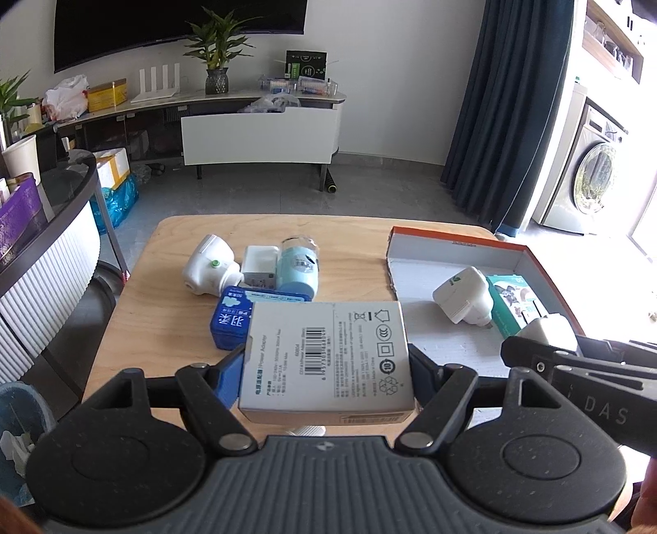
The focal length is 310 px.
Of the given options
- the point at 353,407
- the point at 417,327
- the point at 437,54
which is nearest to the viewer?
the point at 353,407

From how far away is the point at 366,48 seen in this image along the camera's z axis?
3.855 ft

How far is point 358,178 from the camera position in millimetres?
1525

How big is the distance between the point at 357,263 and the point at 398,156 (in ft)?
4.800

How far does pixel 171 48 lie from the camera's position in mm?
994

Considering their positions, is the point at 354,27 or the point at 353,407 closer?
the point at 353,407

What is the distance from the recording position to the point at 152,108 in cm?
96.3

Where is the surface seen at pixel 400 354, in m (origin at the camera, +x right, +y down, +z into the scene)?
(0.032, 0.032, 0.128)

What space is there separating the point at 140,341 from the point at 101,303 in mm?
663

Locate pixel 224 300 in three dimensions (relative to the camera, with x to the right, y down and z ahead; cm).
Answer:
(-9.6, 1.8, 27.6)

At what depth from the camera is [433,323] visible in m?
0.324

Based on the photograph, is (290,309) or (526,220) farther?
(526,220)

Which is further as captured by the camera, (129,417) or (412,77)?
(412,77)

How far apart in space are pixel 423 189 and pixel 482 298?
1374 mm

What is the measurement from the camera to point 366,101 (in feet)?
4.548

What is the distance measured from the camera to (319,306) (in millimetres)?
145

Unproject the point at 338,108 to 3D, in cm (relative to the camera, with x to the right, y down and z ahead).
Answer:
(4.4, -70.8, 112.0)

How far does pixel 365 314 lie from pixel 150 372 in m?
0.217

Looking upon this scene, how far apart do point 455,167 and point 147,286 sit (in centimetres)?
156.2

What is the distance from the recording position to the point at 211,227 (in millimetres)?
420

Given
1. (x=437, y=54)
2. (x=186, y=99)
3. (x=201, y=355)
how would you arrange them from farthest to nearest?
(x=437, y=54) > (x=186, y=99) > (x=201, y=355)

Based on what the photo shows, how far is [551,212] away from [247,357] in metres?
1.871

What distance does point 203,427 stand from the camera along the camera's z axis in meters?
0.063
